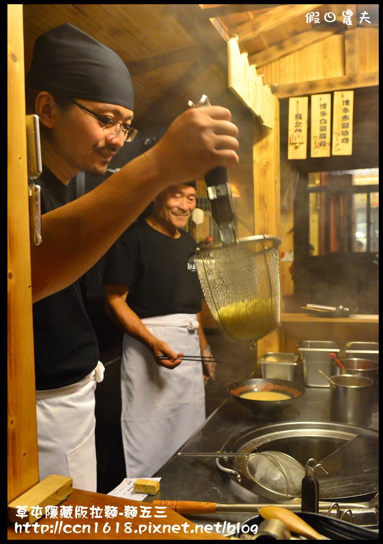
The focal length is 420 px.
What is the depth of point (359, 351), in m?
2.31
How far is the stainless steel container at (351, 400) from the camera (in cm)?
152.1
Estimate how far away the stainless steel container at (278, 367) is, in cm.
204.7
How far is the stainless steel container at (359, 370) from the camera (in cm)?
187.8
